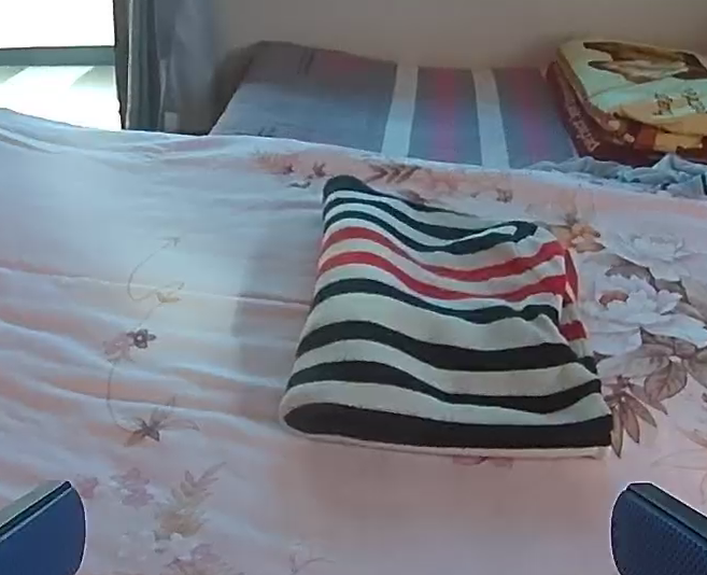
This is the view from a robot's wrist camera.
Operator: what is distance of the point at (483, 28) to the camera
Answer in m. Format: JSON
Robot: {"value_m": 2.06}
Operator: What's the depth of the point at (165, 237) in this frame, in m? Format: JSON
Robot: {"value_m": 0.69}
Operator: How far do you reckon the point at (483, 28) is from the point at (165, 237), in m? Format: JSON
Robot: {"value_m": 1.60}
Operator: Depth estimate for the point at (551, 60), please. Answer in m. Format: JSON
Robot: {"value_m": 2.07}
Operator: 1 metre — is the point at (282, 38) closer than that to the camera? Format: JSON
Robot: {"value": false}
